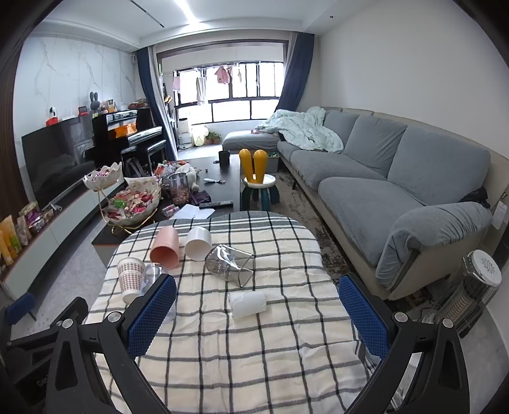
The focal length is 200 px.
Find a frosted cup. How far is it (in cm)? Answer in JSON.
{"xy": [198, 243], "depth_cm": 44.0}
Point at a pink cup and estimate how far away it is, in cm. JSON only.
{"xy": [165, 249], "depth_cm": 43.1}
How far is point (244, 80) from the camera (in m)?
3.782
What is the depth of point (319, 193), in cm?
120.7
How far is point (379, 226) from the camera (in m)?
0.690
